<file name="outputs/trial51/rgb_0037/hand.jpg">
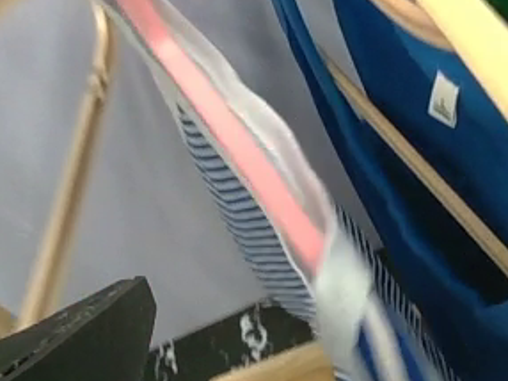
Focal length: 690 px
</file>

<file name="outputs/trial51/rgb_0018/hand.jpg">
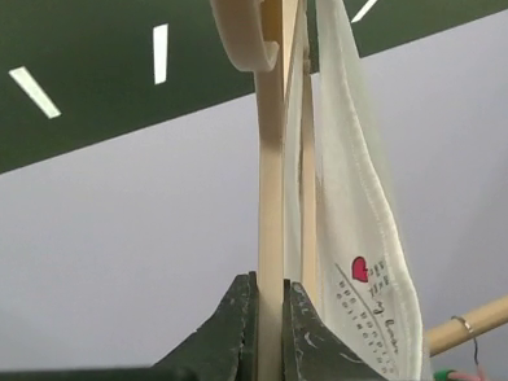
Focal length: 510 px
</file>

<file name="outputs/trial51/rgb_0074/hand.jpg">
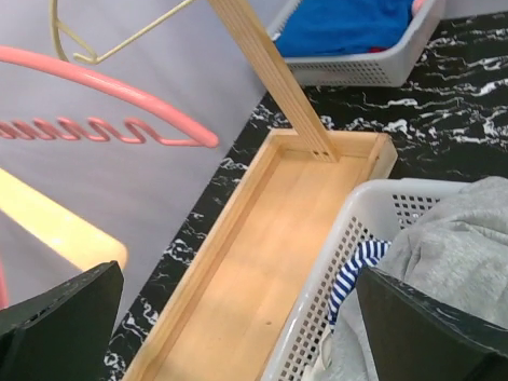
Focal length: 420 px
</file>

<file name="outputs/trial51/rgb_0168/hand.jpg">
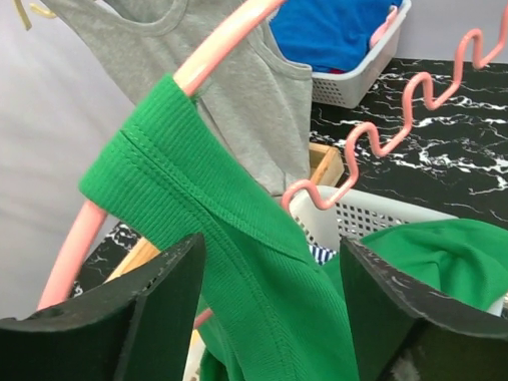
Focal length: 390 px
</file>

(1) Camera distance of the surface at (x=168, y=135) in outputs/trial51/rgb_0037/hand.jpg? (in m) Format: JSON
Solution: {"value_m": 0.536}
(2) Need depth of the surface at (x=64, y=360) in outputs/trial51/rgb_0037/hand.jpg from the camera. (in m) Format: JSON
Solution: {"value_m": 0.110}
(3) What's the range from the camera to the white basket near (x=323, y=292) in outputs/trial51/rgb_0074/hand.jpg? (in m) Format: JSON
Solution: {"value_m": 0.503}
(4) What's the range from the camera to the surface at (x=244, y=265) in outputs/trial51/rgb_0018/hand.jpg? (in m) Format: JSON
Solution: {"value_m": 0.760}
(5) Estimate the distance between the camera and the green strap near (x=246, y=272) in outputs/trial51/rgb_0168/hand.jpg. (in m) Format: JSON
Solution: {"value_m": 0.158}
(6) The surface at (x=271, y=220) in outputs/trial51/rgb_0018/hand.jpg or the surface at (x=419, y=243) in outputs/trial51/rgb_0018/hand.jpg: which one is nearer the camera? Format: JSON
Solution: {"value": "surface at (x=271, y=220) in outputs/trial51/rgb_0018/hand.jpg"}
